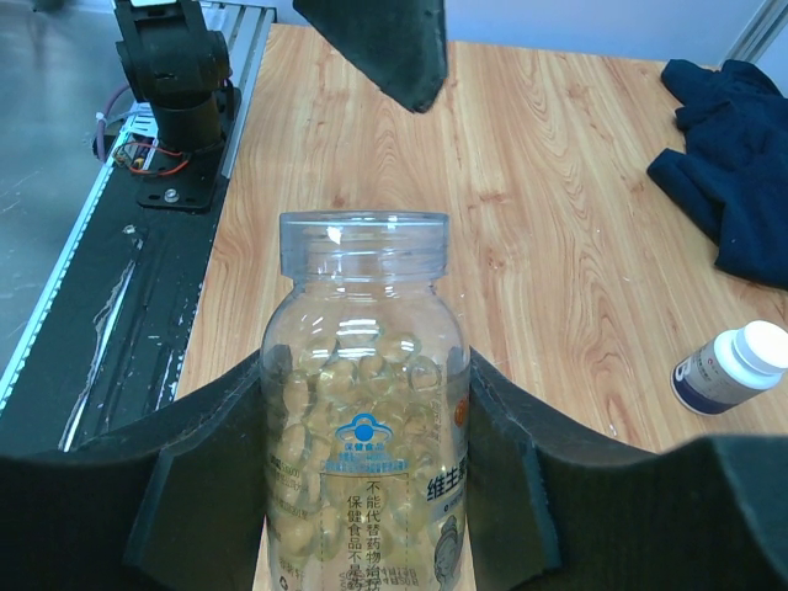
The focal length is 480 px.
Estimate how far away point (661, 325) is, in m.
0.454
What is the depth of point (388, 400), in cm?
9.4
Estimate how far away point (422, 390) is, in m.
0.096
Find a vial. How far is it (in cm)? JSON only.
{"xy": [743, 363], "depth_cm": 35.2}
